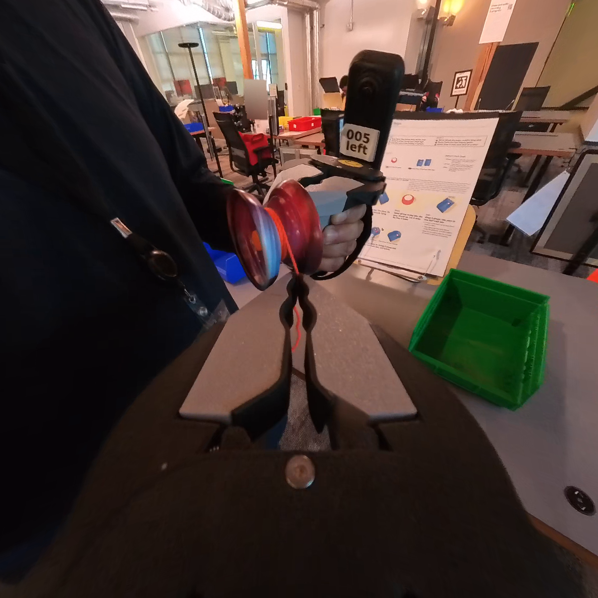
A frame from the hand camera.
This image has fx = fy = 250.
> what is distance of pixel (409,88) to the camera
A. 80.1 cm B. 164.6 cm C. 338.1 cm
C
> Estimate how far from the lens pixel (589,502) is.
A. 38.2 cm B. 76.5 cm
A
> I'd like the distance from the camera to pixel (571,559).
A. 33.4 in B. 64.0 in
A
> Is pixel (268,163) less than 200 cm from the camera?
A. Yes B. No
B
